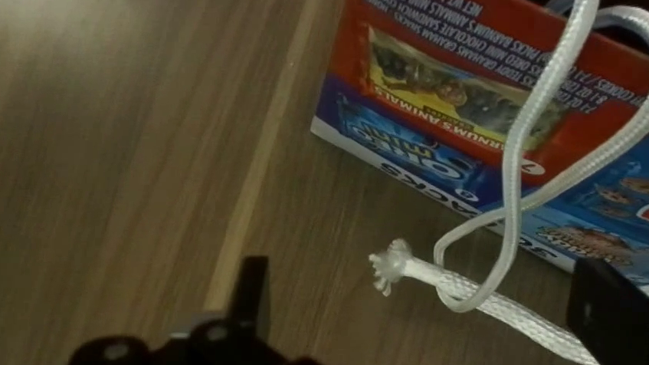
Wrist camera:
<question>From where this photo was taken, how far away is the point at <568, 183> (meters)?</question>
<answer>0.210 m</answer>
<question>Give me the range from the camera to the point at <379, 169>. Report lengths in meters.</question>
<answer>0.388 m</answer>
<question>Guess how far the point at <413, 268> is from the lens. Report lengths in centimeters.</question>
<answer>34.2 cm</answer>
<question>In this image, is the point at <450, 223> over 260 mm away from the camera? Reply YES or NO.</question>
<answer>YES</answer>
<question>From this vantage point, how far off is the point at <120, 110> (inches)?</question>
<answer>15.0 in</answer>
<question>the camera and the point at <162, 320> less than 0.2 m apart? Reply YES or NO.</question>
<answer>NO</answer>
